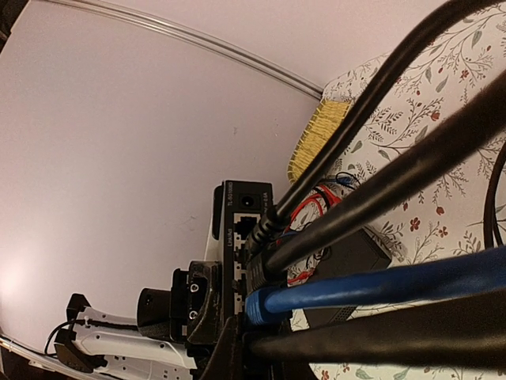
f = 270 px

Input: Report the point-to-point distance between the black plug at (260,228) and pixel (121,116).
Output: Approximately 25.0in
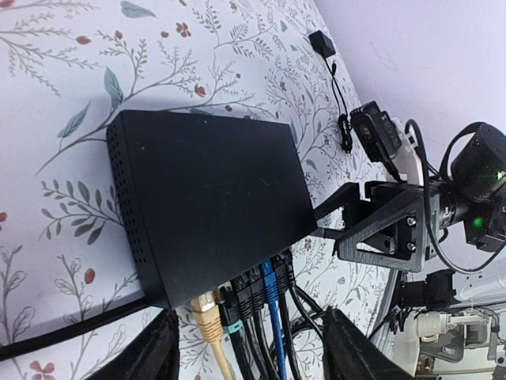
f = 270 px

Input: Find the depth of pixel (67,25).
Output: Approximately 4.8in
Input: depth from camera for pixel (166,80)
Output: Approximately 7.0in
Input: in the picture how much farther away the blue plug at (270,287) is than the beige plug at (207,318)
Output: Approximately 1.8in
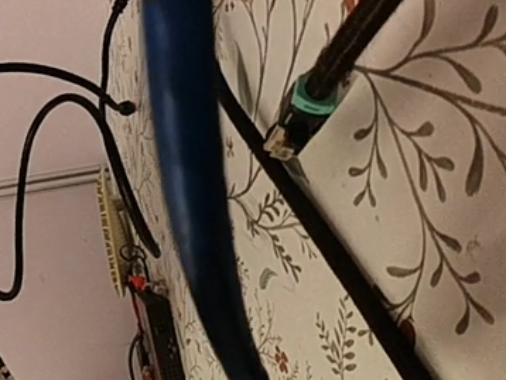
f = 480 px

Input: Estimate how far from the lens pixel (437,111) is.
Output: Approximately 3.9in
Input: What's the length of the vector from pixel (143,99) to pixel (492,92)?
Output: Approximately 14.8in
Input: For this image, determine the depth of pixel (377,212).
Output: Approximately 5.0in
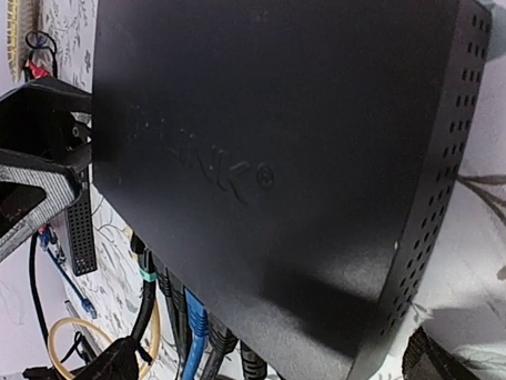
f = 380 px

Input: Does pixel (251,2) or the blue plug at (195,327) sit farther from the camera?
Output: The blue plug at (195,327)
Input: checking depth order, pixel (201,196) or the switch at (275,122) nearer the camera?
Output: The switch at (275,122)
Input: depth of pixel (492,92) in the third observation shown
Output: Approximately 3.3in
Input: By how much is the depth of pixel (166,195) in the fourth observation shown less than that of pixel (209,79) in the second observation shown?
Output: 3.3in
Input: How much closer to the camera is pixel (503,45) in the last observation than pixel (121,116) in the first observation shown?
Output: 21.3in
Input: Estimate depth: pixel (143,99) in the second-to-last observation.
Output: Approximately 16.7in
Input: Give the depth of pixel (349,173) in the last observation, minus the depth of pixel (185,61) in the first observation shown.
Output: -22.3in
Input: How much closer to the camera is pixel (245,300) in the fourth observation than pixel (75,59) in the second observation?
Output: 0.9in
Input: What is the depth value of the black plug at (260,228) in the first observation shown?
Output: Approximately 3.8in
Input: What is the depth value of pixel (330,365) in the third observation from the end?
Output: Approximately 3.2in
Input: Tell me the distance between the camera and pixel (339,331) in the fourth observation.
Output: Approximately 3.1in
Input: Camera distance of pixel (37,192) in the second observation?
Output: Approximately 4.0in
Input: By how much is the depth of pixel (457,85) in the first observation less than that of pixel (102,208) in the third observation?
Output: 22.2in
